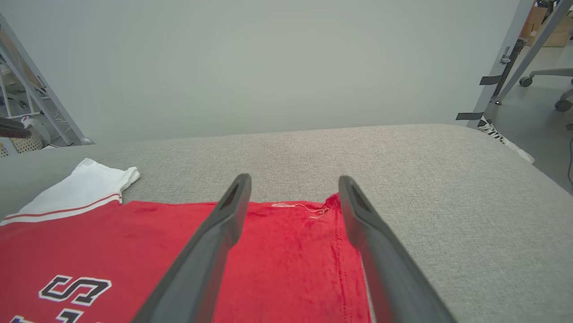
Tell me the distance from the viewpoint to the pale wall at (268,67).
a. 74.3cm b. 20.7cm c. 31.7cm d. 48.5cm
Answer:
d
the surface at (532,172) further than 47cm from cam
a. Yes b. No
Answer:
b
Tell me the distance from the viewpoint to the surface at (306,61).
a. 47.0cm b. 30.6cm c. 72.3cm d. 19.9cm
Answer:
a
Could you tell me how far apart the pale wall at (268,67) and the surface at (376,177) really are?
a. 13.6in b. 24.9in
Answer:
a
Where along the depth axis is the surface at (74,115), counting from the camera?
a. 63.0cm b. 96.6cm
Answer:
a
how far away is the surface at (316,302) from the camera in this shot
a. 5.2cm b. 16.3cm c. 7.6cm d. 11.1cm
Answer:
b
